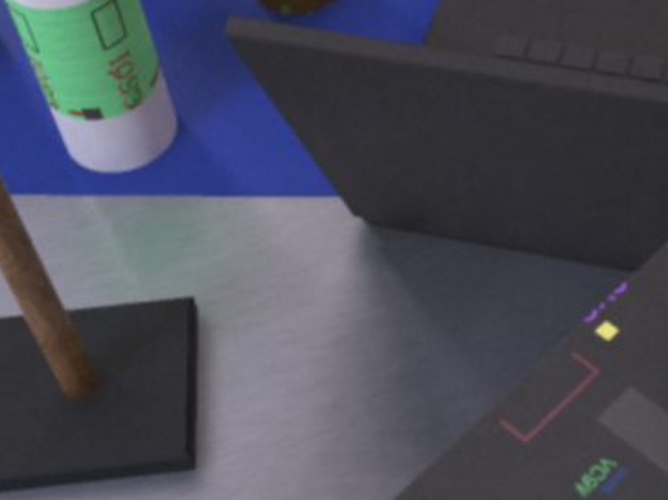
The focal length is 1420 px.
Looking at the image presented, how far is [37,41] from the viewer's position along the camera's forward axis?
70.6 cm

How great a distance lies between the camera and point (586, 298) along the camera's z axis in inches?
27.00

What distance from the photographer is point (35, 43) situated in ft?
2.324

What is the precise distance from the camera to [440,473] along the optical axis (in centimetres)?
39.2

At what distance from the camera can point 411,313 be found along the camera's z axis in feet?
2.276

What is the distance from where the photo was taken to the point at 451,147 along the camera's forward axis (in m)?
0.583

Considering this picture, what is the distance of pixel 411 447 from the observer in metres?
0.647
